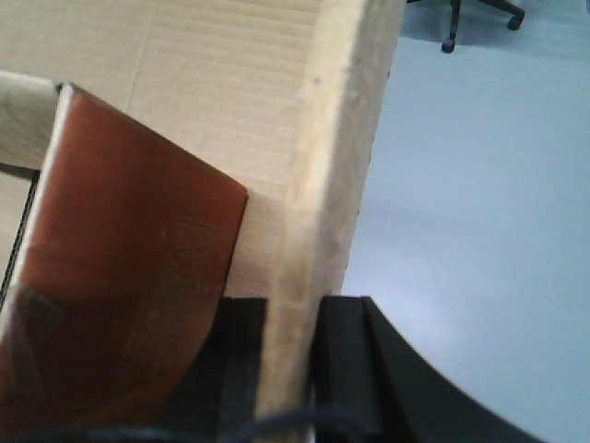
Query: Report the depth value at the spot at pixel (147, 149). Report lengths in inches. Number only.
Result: 6.6
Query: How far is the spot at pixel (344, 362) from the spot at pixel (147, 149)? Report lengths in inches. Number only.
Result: 4.5
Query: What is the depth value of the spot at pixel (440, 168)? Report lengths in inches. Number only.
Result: 43.0
